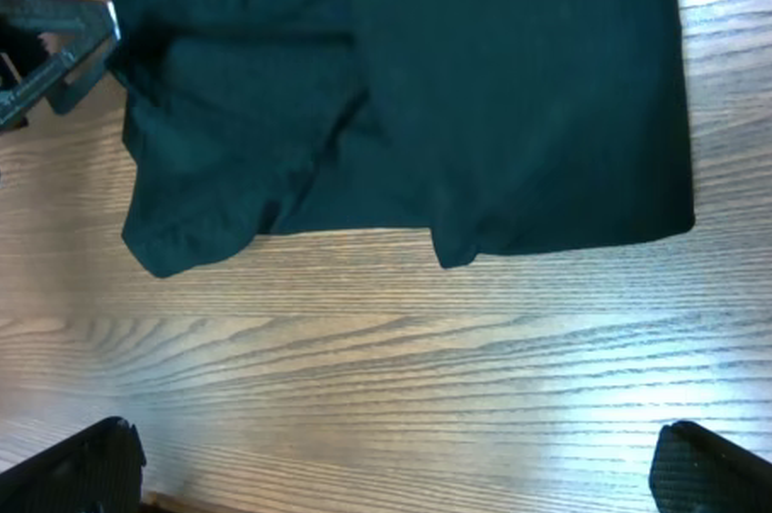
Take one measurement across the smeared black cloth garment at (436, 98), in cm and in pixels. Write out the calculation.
Actual size ≈ 29.7 cm
Edge pixels: (128, 110), (684, 90)
Apparent size = √((684 − 128)² + (110 − 90)²) = 556 px
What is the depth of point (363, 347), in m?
0.366
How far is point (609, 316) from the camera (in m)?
0.287
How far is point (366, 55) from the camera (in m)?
0.264
